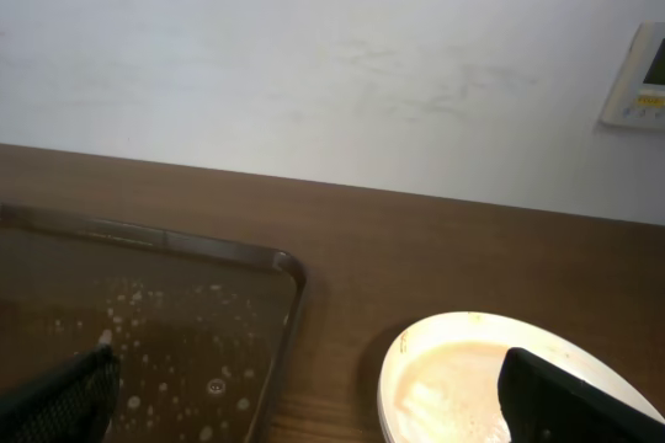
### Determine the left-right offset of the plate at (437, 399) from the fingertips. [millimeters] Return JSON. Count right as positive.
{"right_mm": 93}

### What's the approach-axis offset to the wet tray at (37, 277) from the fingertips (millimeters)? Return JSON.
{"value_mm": 244}

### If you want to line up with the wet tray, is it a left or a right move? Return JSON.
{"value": "left"}

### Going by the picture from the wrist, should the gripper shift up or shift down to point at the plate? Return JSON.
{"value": "down"}

